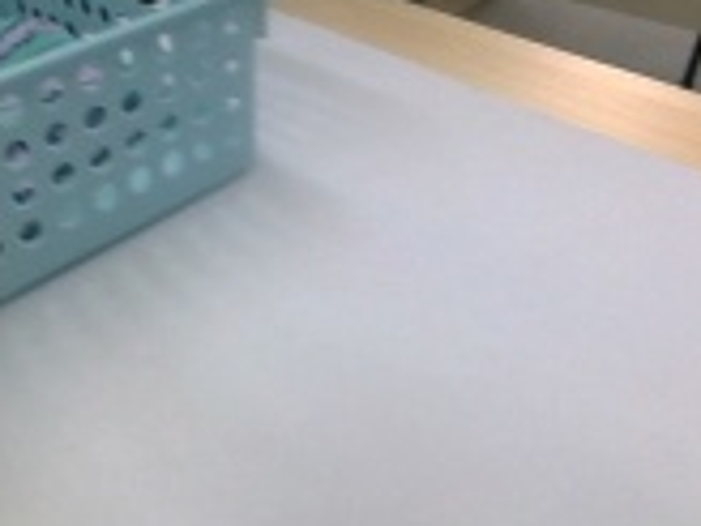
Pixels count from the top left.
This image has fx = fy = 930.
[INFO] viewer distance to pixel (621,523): 242 millimeters
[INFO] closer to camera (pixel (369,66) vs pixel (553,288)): pixel (553,288)
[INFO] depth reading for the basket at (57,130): 286 millimeters
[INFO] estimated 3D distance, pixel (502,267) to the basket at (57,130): 154 millimeters
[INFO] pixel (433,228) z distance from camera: 340 millimeters
